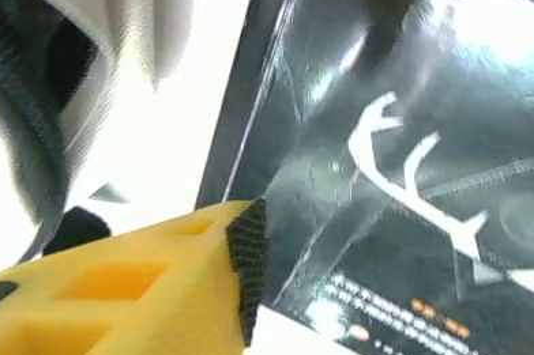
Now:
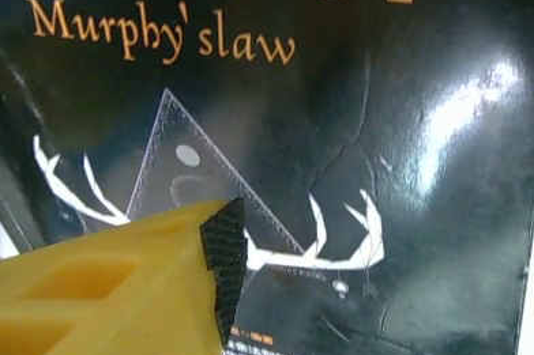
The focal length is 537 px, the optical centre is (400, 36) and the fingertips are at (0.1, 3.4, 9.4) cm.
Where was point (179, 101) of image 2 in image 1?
out of view
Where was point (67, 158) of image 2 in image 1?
[407, 127]
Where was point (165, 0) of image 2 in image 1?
out of view
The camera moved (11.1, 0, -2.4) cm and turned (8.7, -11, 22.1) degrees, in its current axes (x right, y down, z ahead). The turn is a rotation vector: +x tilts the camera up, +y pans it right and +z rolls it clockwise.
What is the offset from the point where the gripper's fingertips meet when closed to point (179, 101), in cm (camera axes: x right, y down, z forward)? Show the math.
Same point in image 1: out of view, so can't triangulate
Depth by eye: about 10.7 cm
Right of the camera = (x - centre x) * depth / focal length = (179 - 400) * 10.7 / 537 = -4.4 cm
Down from the camera = (y - centre y) * depth / focal length = (101 - 36) * 10.7 / 537 = 1.3 cm
From the fingertips = (right, down, depth) - fingertips = (-4.4, 1.3, 10.7) - (0.1, 3.4, 9.4) = (-4.5, -2.1, 1.3) cm
Would closing now pinch that exact spot? no
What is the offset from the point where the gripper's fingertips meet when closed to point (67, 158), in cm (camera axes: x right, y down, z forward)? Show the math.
Same point in image 1: (407, 127)
Lens distortion: small
With the camera's turn undone = (407, 127) rotated by (-8.7, 11, -22.1) degrees = (564, 185)
Shift in x = 564 - 67 = 497 px
Pixels from centre = 564 - 400 = 164 px
Depth = (focal length * move right - pixels from centre * move ahead) / shift = (537 * 11.1 - 164 * (-2.4)) / 497 = (5960.7 - (-393.6)) / 497 = 6354.3 / 497 = 12.8 cm
Right of the camera = (x - centre x) * depth / focal length = (67 - 400) * 12.8 / 537 = -7.9 cm
Down from the camera = (y - centre y) * depth / focal length = (158 - 36) * 12.8 / 537 = 2.9 cm
From the fingertips = (right, down, depth) - fingertips = (-7.9, 2.9, 12.8) - (0.1, 3.4, 9.4) = (-8.0, -0.5, 3.4) cm
Would closing now pinch that exact spot? no
